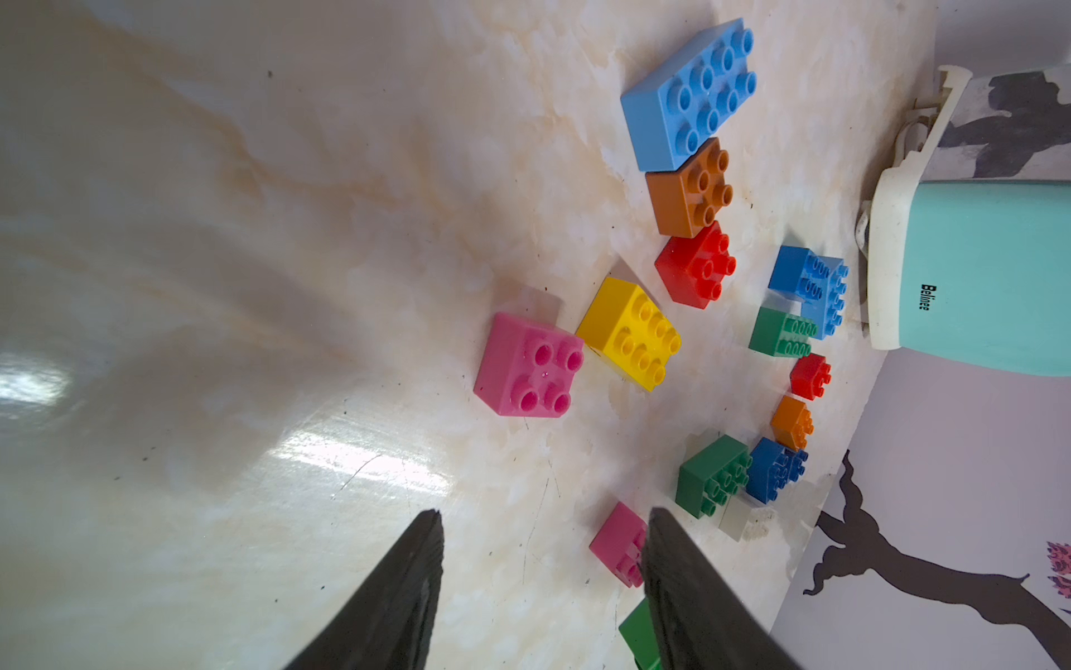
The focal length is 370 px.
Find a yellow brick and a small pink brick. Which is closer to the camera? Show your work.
Yellow brick: pixel (633, 338), depth ≈ 15.8 cm
Small pink brick: pixel (533, 357), depth ≈ 12.5 cm
Compare the depths: 12.5 < 15.8
Answer: small pink brick
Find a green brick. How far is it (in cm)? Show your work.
Pixel: (712, 475)
Endpoints: (678, 504), (747, 448)
Size in the image = √((747 - 678)² + (504 - 448)²) = 89 px
Real size ≈ 6.8 cm
Depth = focal length × real size / size in the image = 370 × 6.8 / 89 = 28.3 cm
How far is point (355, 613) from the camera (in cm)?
6.3
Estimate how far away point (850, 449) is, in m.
0.679
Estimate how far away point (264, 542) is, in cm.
11.0
